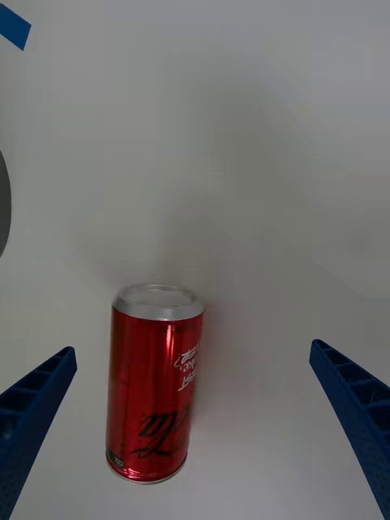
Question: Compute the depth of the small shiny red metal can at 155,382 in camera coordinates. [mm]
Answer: 167 millimeters

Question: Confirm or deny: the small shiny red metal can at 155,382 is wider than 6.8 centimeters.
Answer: No

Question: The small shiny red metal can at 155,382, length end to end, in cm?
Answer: 11.4 centimeters

